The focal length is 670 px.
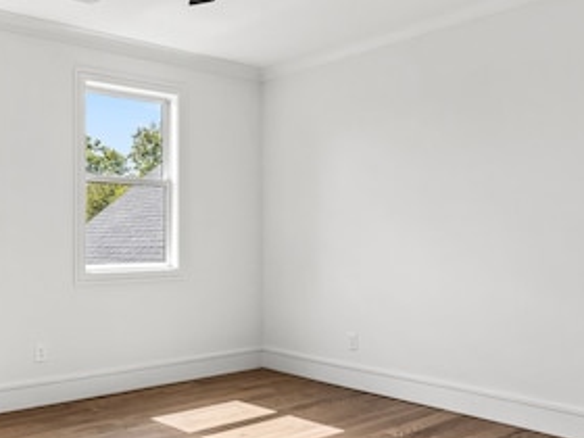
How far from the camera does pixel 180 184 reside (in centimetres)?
535

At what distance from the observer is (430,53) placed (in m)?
4.78

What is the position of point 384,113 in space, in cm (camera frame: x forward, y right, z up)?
(506, 66, 77)

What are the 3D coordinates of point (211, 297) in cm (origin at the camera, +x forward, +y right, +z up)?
(553, -69, -66)

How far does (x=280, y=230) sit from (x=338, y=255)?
2.25 feet

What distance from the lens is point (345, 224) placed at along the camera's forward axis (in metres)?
5.30

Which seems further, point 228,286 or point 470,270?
point 228,286

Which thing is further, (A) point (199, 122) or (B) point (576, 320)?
(A) point (199, 122)

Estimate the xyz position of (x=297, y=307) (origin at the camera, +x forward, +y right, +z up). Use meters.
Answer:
(5.64, 0.02, -0.75)

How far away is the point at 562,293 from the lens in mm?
4091

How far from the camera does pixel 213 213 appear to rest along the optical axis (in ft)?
18.3

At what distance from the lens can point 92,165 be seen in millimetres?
4891

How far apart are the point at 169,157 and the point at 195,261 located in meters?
0.88

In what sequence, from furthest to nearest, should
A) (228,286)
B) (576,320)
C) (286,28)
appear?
(228,286) → (286,28) → (576,320)

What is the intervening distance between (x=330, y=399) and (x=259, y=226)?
1.76 metres

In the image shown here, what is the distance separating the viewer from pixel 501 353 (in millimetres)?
4343

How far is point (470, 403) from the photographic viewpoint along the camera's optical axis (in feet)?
14.7

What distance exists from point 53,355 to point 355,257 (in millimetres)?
2368

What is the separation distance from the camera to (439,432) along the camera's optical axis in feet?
13.4

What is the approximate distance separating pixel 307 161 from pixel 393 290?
1332 mm

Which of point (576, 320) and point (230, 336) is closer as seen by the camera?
point (576, 320)

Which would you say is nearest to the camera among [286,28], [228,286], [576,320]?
[576,320]

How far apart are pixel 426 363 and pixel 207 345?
1798 mm
